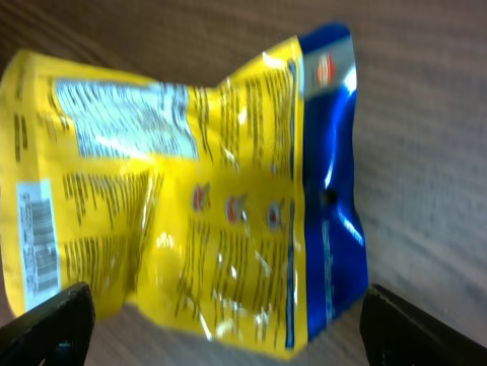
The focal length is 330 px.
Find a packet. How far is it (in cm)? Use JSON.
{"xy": [178, 202], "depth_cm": 14.7}
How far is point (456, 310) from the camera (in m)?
0.12
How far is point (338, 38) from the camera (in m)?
0.14
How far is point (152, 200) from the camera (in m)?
0.15
